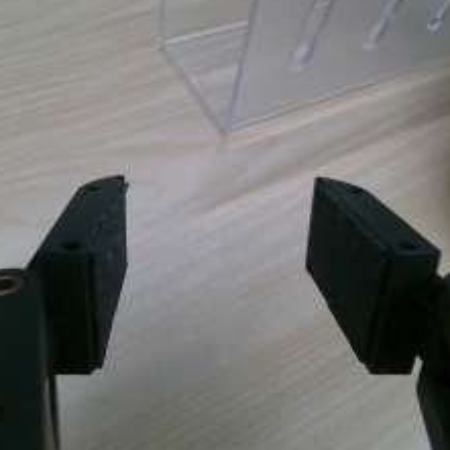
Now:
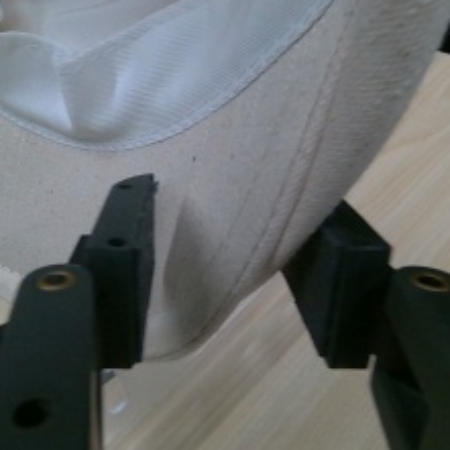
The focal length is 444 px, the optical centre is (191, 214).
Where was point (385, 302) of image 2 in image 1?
on the gripper
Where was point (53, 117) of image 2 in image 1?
out of view
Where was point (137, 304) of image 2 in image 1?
on the gripper
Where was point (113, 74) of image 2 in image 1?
out of view
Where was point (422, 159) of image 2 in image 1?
out of view
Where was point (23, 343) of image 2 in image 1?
on the gripper
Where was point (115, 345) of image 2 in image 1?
on the gripper
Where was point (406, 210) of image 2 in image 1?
out of view
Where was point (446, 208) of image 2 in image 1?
out of view
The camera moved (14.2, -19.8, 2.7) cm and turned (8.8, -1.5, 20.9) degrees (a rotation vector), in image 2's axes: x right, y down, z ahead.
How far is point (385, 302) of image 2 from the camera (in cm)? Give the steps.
Same point in image 1: it moves with the camera, so can't triangulate
Depth ≈ 7.9 cm
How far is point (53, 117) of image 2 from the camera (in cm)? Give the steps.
Same point in image 1: out of view, so can't triangulate
Depth ≈ 17.6 cm
